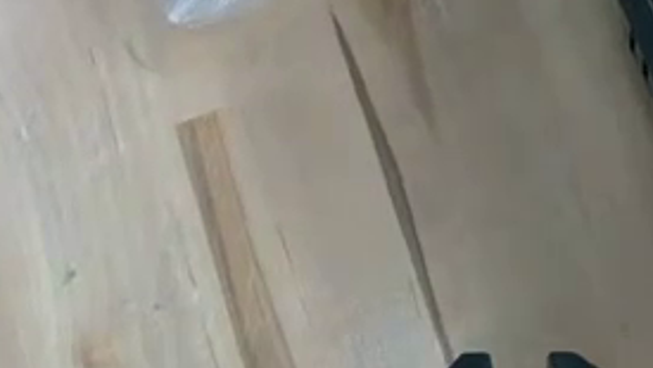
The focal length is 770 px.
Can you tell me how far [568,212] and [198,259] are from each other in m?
0.086

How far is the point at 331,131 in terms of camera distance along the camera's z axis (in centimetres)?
18.7

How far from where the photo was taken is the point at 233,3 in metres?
0.196

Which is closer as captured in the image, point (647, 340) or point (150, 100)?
point (647, 340)

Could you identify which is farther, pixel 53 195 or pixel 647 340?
pixel 53 195

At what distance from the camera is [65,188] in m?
0.198

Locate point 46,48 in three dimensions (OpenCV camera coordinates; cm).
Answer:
(-6.7, -3.2, 20.8)

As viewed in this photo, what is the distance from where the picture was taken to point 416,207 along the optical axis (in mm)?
178

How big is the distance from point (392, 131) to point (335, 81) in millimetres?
19

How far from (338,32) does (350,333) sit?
72mm

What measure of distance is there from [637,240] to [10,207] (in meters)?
0.147

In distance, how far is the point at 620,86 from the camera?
0.173 m

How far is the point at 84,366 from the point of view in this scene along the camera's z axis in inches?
7.33

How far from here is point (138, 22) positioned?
20.4 centimetres

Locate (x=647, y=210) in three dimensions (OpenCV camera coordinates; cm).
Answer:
(7.1, 0.5, 16.5)

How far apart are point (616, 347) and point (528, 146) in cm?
5.0

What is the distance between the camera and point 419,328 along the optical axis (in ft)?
0.560

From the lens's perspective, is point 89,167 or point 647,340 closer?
point 647,340

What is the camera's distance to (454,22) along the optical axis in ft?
0.611

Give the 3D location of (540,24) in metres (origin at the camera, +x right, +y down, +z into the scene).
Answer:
(0.050, -0.037, 0.181)

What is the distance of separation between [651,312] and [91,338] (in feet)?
0.418
